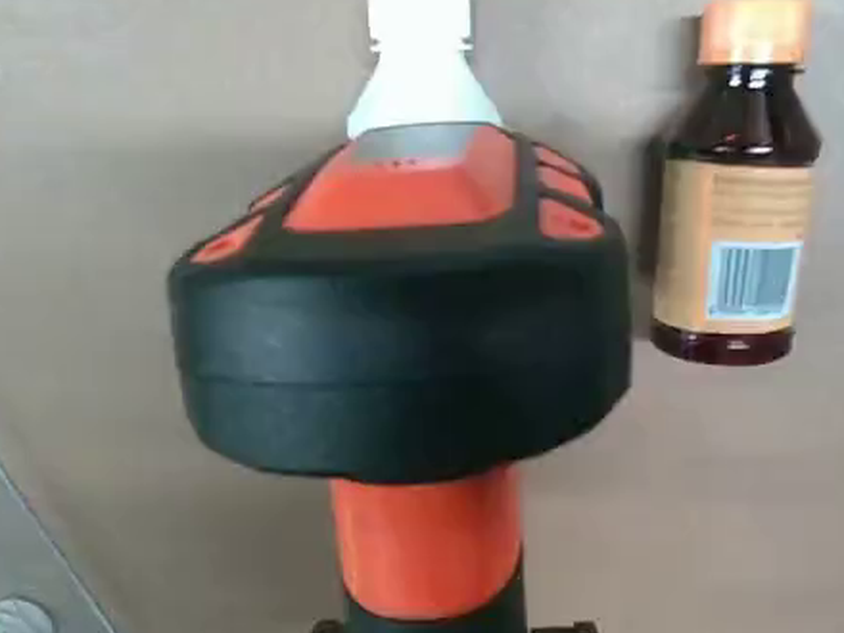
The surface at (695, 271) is 1.5 inches above the table.
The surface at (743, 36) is 1.3 inches above the table.
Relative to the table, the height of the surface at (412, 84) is 1.4 inches.
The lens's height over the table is 10.1 inches.
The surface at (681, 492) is 0.0 inches above the table.
